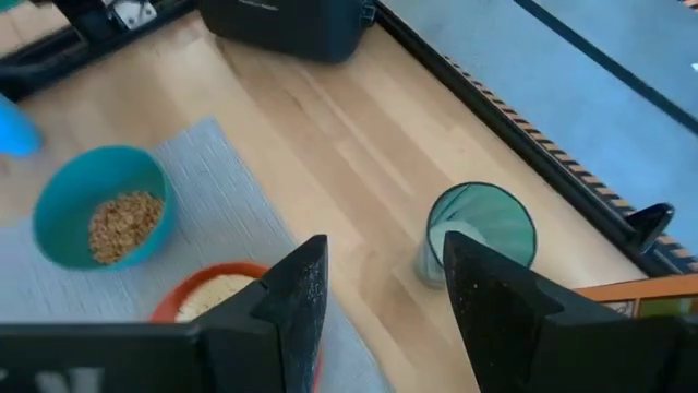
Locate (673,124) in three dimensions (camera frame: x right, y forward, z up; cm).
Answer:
(135.7, 145.9, 29.8)

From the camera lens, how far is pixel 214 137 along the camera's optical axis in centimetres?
50.6

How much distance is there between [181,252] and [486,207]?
0.37 meters

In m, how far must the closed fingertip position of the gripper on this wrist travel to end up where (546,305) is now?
0.05

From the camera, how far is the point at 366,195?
1.545ft

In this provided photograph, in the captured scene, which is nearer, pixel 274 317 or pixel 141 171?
pixel 274 317

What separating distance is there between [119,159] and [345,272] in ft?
1.03

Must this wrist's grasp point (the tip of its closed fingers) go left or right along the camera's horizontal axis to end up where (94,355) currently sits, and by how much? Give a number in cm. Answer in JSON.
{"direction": "left", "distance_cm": 3.6}

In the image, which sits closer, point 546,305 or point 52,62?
point 546,305

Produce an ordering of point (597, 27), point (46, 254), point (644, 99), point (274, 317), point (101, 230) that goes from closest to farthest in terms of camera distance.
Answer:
point (274, 317) → point (46, 254) → point (101, 230) → point (644, 99) → point (597, 27)

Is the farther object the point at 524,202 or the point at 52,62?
the point at 52,62

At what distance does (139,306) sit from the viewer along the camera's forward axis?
423 mm

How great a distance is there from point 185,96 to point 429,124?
14.46 inches

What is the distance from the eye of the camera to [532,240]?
28.8cm

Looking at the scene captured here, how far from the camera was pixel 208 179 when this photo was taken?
1.580 feet

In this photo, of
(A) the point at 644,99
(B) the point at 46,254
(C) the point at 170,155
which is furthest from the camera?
(A) the point at 644,99

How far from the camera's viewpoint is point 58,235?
1.324 feet

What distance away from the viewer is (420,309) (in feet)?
1.38

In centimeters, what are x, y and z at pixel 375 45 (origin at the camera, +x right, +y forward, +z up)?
(4.3, 56.0, 24.1)

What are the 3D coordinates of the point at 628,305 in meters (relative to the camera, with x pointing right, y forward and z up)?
(0.227, 0.283, -0.088)

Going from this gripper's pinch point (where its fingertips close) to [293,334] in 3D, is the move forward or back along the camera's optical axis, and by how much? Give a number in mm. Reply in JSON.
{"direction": "back", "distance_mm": 38}

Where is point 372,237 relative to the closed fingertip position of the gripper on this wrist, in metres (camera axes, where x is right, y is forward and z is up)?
(0.020, 0.342, -0.034)

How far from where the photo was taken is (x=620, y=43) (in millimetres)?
1617

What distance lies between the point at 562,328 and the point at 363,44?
0.57 metres

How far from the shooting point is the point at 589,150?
1.42m

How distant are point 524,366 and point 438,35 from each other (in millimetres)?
1810

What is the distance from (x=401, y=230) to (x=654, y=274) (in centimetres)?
30.5
